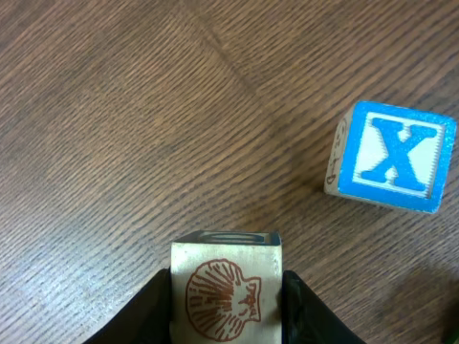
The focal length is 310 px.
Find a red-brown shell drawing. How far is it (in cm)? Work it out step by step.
Pixel: (223, 294)
Opposite edges: (185, 299), (259, 301)
Size in the image = sqrt((259 - 185)^2 + (301 - 299)^2) = 74 px
True size ≈ 2.0 cm
Depth = focal length * true size / size in the image = 310 * 2.0 / 74 = 8.4 cm
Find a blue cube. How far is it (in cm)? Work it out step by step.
Pixel: (393, 144)
Opposite edges: (381, 205), (400, 107)
Size in the image = sqrt((400 - 381)^2 + (205 - 107)^2) = 100 px
True size ≈ 3.0 cm
Depth = focal length * true size / size in the image = 310 * 3.0 / 100 = 9.3 cm
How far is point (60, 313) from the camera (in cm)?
14.2
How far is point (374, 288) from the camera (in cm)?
11.9
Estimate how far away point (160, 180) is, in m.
0.137
